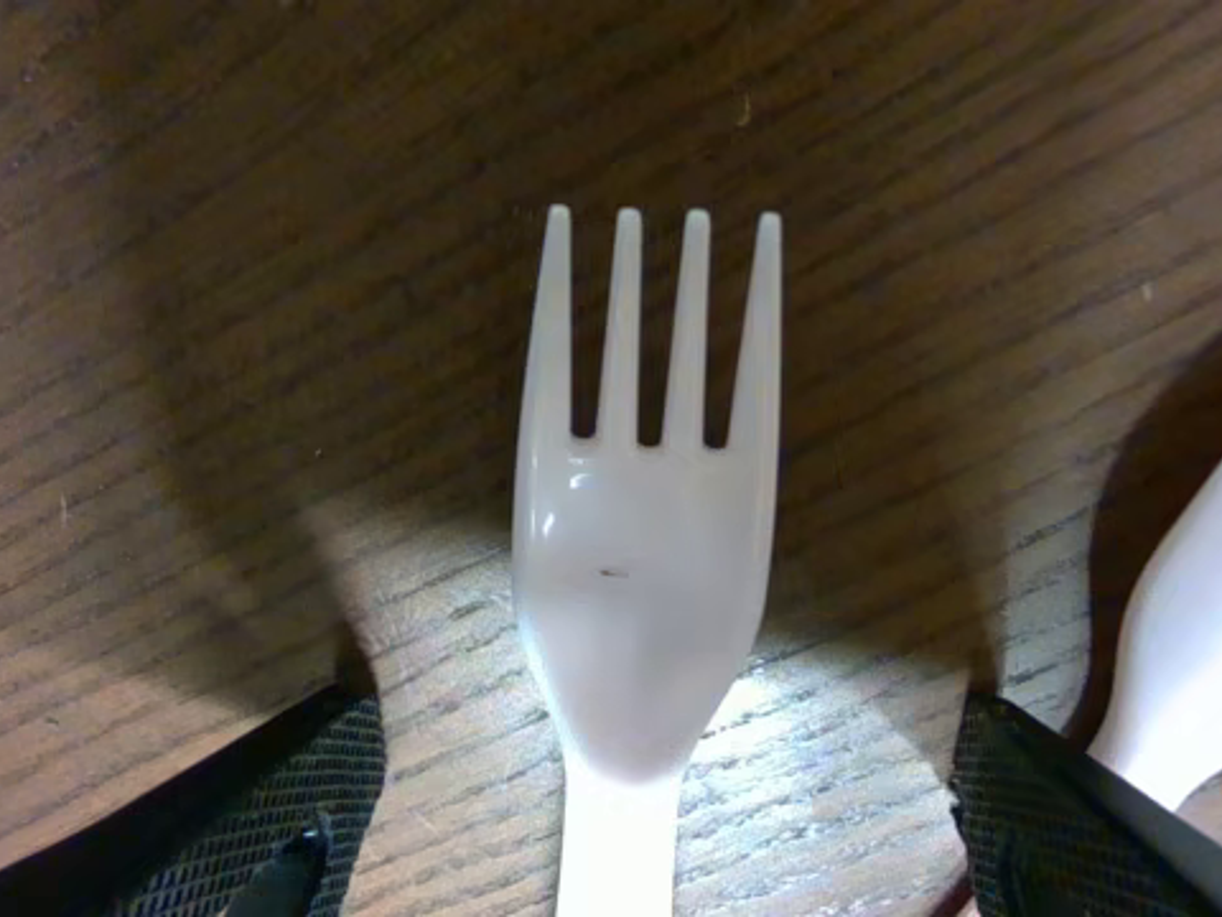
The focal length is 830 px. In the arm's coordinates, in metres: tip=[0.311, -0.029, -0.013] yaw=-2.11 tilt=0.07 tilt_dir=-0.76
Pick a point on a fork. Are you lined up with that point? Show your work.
Fork: pixel (645, 518)
Where the gripper would land: (660, 742)
Error right in the picture ≈ -0.002 m
Error up in the picture ≈ 0.029 m
Picture right, in the arm's axes = (cos(yaw), sin(yaw)) = (cos(-2.11), sin(-2.11)) = (-0.513, -0.858)
Picture up, in the arm's axes = (-sin(yaw), cos(yaw)) = (0.858, -0.513)
Move = error right × picture right + error up × picture up = -0.002 × (-0.513, -0.858) + 0.029 × (0.858, -0.513) = (0.026, -0.013) m
New position = tip + move = (0.311, -0.029) + (0.026, -0.013) = (0.337, -0.042) m
Distance to move = √(0.026² + (-0.013)²) = 0.029 m
Lined up (within 0.02 m)? 0.029 ≥ 0.02, so no
